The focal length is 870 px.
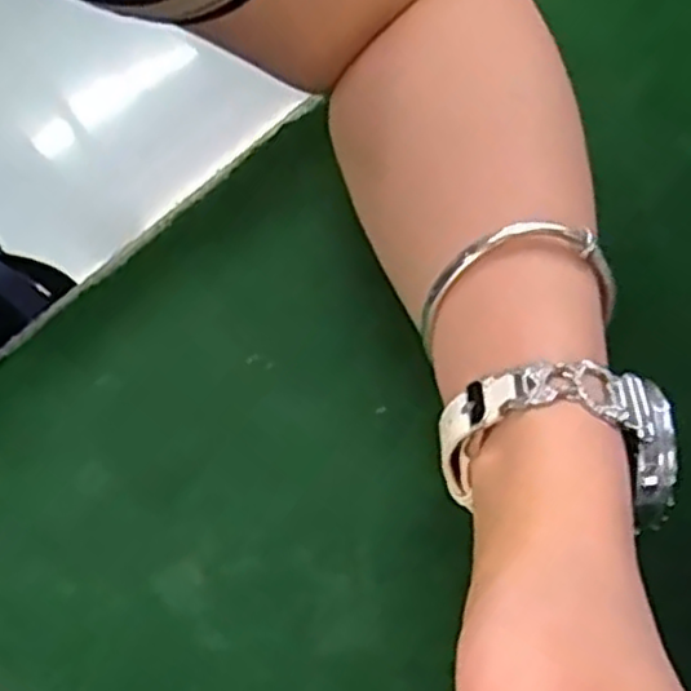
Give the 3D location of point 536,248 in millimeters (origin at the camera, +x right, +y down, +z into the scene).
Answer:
(55, -27, 251)

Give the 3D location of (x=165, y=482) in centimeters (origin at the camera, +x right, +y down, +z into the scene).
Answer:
(-5.6, 4.5, 27.9)

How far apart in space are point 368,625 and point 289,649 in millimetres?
23

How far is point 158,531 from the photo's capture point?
10.55 inches

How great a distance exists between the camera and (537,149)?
286 millimetres

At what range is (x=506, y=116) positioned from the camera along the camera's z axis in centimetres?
28.6

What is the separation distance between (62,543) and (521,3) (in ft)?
0.756

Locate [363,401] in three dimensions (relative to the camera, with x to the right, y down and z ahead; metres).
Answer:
(0.007, 0.020, 0.292)

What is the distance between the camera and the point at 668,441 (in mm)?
227

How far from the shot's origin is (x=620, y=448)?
0.714ft

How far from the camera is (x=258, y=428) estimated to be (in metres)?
0.288

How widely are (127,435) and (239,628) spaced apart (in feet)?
0.256

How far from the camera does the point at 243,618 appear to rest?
0.249 m

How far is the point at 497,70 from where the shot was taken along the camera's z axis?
0.289 metres

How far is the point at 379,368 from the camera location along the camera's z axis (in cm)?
29.6
